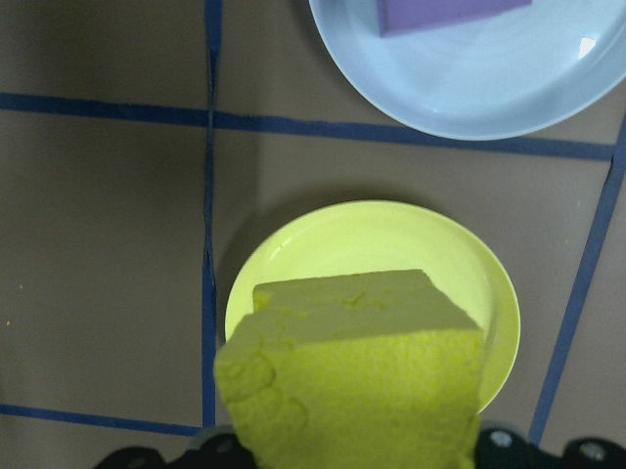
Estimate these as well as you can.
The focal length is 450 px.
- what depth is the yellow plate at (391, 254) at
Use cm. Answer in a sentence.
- The depth is 29.8 cm.
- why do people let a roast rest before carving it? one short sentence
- resting helps the meat hold on to its juices when it's cut.
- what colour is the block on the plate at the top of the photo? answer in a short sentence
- the block on the top plate is purple.
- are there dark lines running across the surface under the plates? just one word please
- yes
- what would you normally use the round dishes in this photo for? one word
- eating
